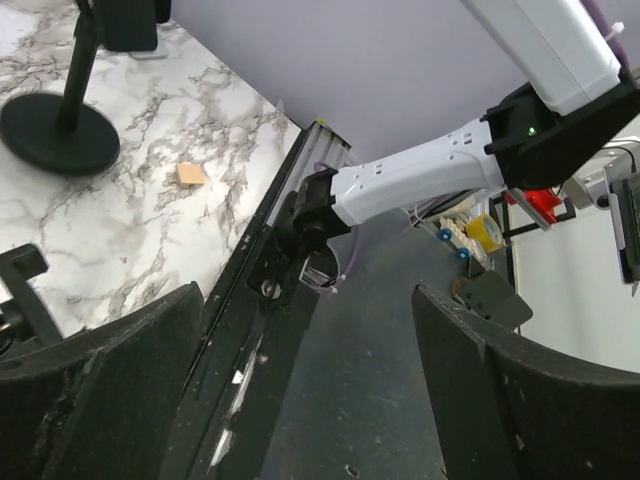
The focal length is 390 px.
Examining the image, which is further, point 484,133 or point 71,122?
point 71,122

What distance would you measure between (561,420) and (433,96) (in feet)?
2.359

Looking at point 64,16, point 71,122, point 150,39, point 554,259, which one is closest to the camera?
point 150,39

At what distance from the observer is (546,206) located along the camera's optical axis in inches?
53.49

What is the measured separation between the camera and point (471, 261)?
0.913 m

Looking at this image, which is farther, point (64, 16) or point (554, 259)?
point (554, 259)

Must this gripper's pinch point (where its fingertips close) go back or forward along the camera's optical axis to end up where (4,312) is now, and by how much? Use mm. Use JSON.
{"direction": "forward", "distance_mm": 73}

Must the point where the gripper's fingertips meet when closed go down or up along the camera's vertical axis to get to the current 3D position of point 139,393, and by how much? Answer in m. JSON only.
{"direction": "down", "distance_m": 0.019}

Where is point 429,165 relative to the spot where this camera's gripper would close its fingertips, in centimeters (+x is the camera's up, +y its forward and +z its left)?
(10.4, 26.9, -12.1)

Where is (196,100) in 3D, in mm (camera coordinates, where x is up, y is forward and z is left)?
(230, 621, 201)

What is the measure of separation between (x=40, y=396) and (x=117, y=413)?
2.7 cm

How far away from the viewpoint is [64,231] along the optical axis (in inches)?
16.85

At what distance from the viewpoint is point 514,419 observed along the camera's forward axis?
70 millimetres

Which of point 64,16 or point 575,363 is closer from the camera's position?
point 575,363

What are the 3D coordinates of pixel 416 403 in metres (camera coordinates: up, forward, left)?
(-0.266, 0.652, -0.157)

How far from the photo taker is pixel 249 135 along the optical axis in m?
0.663

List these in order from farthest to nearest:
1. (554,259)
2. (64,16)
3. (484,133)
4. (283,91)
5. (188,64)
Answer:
(554,259) > (283,91) > (188,64) > (64,16) > (484,133)

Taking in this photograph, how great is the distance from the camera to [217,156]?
1.976 ft

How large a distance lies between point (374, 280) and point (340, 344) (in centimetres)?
15.3

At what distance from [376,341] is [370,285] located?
99 millimetres

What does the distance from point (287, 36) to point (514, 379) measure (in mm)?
728

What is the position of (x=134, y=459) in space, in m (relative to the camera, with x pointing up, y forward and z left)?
(-0.054, 0.097, 0.047)

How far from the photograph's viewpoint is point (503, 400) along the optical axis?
0.245 ft

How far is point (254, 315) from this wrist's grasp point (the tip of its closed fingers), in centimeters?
40.3

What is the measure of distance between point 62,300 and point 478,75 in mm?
673

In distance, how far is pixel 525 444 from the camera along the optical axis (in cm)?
6.7

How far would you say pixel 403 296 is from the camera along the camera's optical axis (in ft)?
2.432
